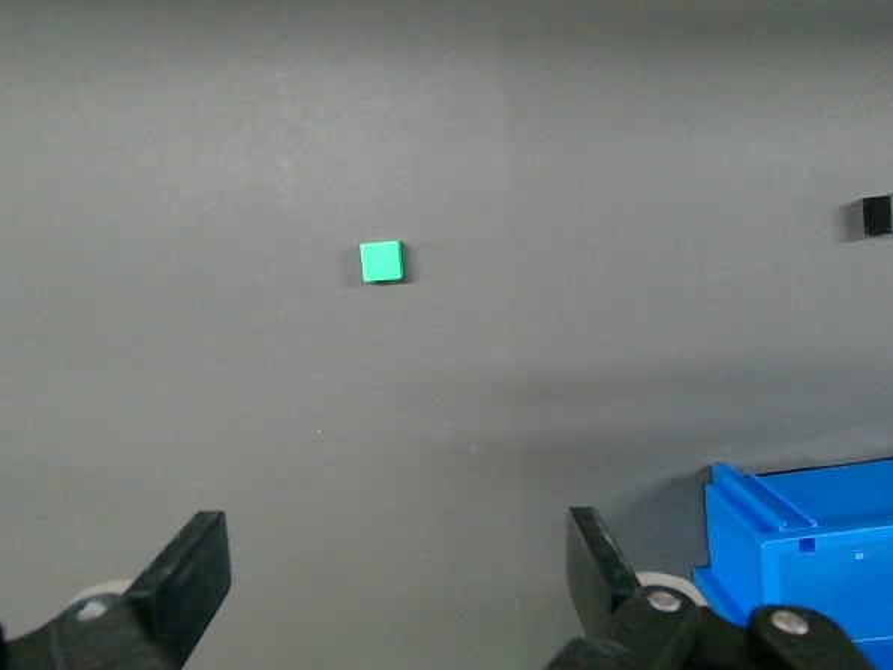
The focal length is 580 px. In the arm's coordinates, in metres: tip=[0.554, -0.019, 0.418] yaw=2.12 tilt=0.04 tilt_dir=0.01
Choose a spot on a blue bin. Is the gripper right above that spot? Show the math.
Blue bin: at (809, 538)
Spot straight below the gripper: (435, 338)
Gap right in the image ~ 0.290 m
Gap up in the image ~ -0.141 m
Image right, in the arm's axes = (cos(yaw), sin(yaw)) = (cos(2.12), sin(2.12)) = (-0.522, 0.853)
Image up, in the arm's axes = (-sin(yaw), cos(yaw)) = (-0.853, -0.522)
Move = gap right * image right + gap up * image up = 0.290 * (-0.522, 0.853) + (-0.141) * (-0.853, -0.522) = (-0.031, 0.321) m
New position = tip + move = (0.554, -0.019) + (-0.031, 0.321) = (0.523, 0.302) m
Length of the move = sqrt((-0.031)**2 + 0.321**2) = 0.322 m
Lined up (within 0.02 m)? 0.322 >= 0.02, so no
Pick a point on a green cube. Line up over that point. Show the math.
Green cube: at (382, 263)
Spot straight below the gripper: (435, 338)
Gap right in the image ~ -0.046 m
Gap up in the image ~ 0.076 m
Image right, in the arm's axes = (cos(yaw), sin(yaw)) = (cos(2.12), sin(2.12)) = (-0.522, 0.853)
Image up, in the arm's axes = (-sin(yaw), cos(yaw)) = (-0.853, -0.522)
Move = gap right * image right + gap up * image up = -0.046 * (-0.522, 0.853) + 0.076 * (-0.853, -0.522) = (-0.041, -0.079) m
New position = tip + move = (0.554, -0.019) + (-0.041, -0.079) = (0.513, -0.098) m
Length of the move = sqrt((-0.041)**2 + (-0.079)**2) = 0.089 m
Lined up already (within 0.02 m)? 0.089 >= 0.02, so no
